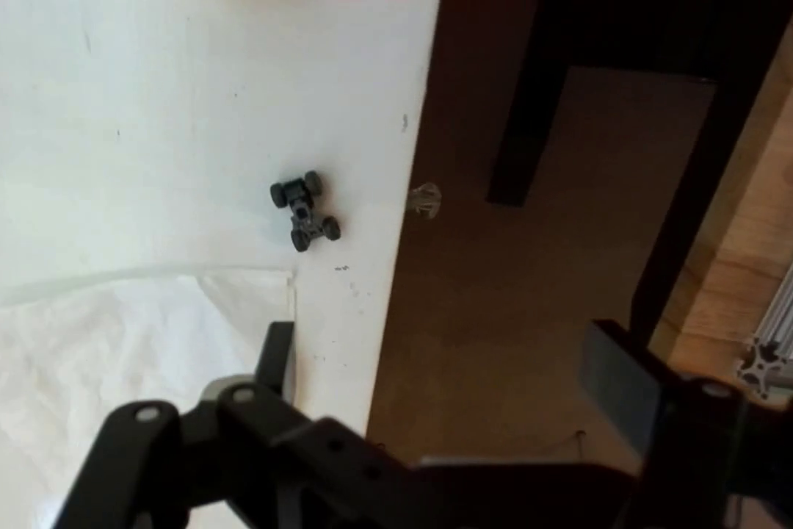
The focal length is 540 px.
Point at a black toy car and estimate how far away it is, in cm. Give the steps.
Position in the image: (294, 193)
Edges: (293, 180), (315, 238)
Size in pixels = sqrt((315 - 293)^2 + (238 - 180)^2) = 62 px
True size: about 3.2 cm
Depth = focal length * true size / size in pixels = 540 * 3.2 / 62 = 27.9 cm
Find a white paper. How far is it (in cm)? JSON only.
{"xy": [88, 350], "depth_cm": 31.4}
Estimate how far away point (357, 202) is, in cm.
27.9
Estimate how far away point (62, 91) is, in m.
0.264
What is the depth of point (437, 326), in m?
1.121
